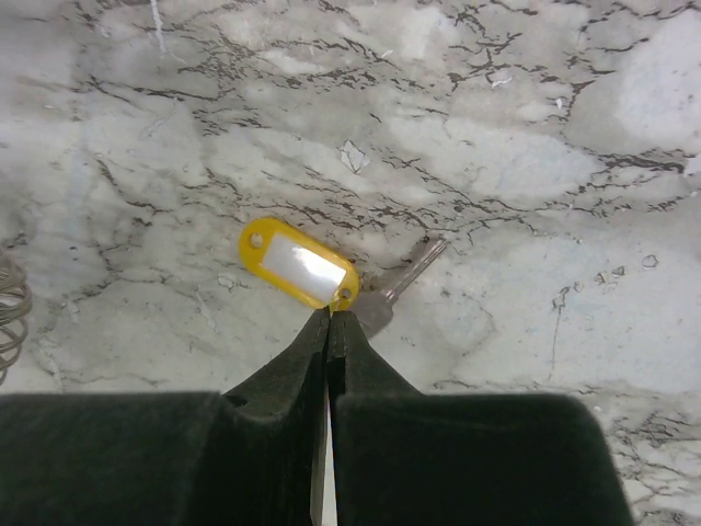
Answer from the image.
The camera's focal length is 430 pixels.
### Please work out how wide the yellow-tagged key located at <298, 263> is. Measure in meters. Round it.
About 0.02 m.

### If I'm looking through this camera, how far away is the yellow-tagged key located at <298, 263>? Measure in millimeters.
About 161 mm.

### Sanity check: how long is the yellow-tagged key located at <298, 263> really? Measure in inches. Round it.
About 2 in.

